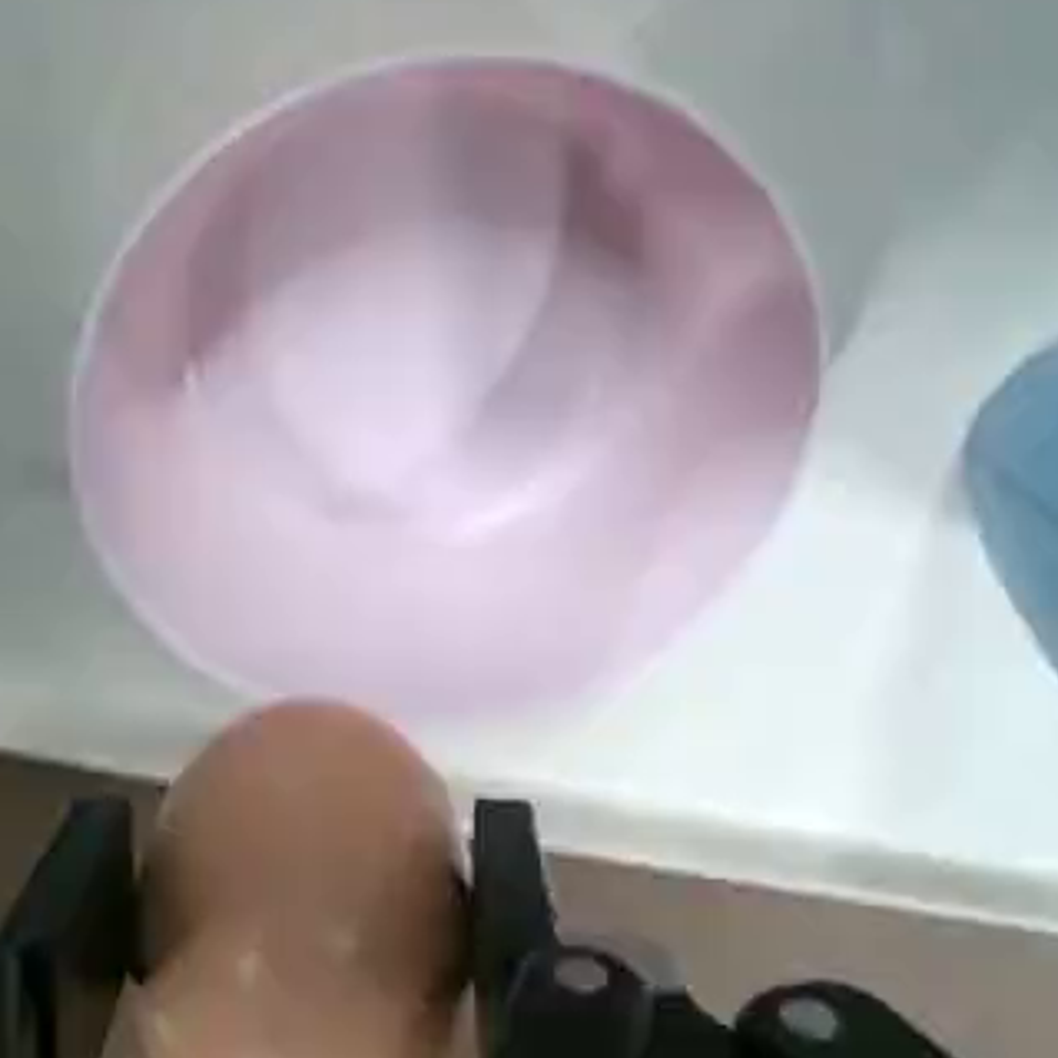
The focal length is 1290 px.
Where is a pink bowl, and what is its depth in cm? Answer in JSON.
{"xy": [449, 379], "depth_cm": 24.3}
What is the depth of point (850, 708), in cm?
30.2
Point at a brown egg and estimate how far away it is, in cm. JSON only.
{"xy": [293, 917], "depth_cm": 13.7}
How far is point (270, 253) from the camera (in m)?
0.23
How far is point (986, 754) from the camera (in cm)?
31.5
